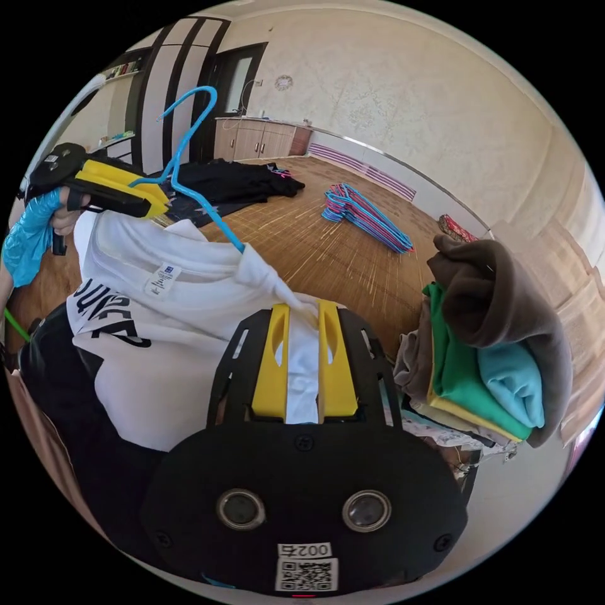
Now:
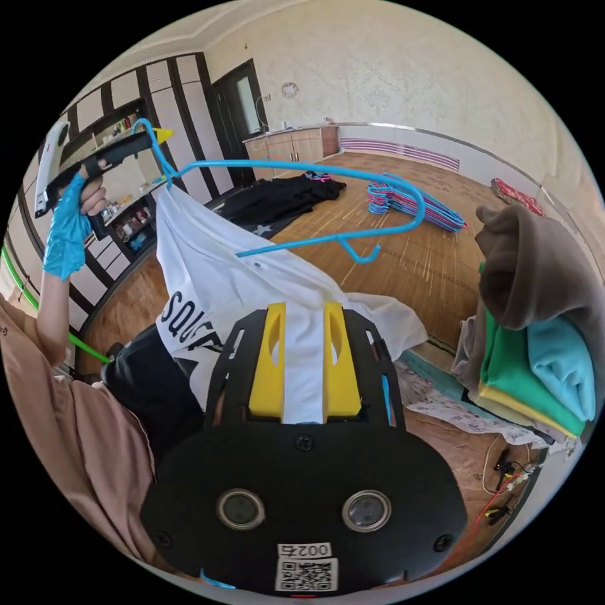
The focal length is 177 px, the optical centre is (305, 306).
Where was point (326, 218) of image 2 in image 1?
[278, 213]
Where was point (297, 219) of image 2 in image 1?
[248, 207]
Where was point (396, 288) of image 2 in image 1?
[341, 295]
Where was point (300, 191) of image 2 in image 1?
[258, 180]
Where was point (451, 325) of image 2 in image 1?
[391, 337]
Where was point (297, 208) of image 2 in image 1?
[251, 195]
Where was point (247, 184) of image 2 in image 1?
[204, 160]
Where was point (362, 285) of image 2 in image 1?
[308, 287]
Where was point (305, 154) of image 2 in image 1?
[272, 147]
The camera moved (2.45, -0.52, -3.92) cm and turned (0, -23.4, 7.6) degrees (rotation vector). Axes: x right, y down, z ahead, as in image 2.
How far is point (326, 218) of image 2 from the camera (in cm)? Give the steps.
Same point in image 1: (278, 213)
Lens distortion: too large to triangulate
Depth by eye ~ 61.5 cm
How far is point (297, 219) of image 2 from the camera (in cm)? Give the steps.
Same point in image 1: (248, 207)
Lens distortion: too large to triangulate
Depth by eye ~ 63.9 cm
